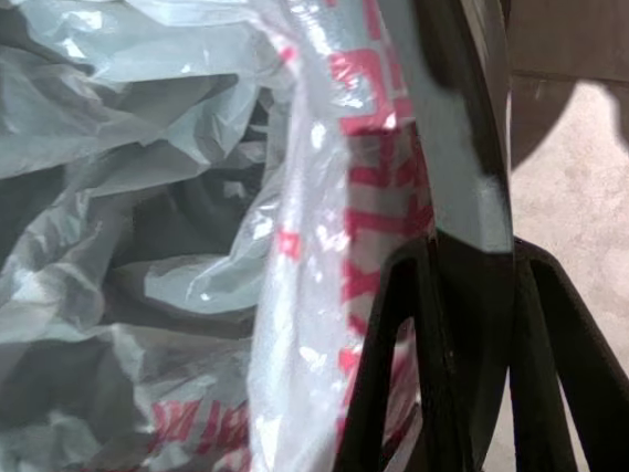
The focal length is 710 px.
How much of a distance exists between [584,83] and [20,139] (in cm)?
28.6

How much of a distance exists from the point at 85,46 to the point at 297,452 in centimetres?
15.6

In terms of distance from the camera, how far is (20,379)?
0.790 ft

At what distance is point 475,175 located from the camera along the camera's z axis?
112mm

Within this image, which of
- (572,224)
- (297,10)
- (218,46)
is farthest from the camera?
(572,224)

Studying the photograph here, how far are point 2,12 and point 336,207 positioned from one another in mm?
151

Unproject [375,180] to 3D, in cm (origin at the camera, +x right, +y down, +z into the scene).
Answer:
(1.3, -1.1, 14.8)

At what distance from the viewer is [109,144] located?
0.846 feet

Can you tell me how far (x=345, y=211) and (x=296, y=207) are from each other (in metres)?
0.013

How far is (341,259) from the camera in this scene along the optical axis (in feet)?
0.512

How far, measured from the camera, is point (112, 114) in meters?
0.258

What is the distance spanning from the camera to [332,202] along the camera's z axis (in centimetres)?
15.5

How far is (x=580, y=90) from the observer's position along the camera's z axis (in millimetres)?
388

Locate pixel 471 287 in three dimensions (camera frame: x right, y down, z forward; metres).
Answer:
(0.026, 0.009, 0.116)

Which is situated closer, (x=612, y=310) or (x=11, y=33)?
(x=11, y=33)

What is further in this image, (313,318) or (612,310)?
(612,310)

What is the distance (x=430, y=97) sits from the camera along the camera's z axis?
4.28 inches

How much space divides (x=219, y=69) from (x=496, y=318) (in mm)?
160

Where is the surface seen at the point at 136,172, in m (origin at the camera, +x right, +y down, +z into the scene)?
(-0.062, -0.022, 0.266)

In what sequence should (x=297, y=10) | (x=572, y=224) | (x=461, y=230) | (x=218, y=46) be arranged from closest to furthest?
(x=461, y=230)
(x=297, y=10)
(x=218, y=46)
(x=572, y=224)

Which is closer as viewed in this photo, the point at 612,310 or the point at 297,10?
the point at 297,10

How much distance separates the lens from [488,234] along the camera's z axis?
0.114 meters
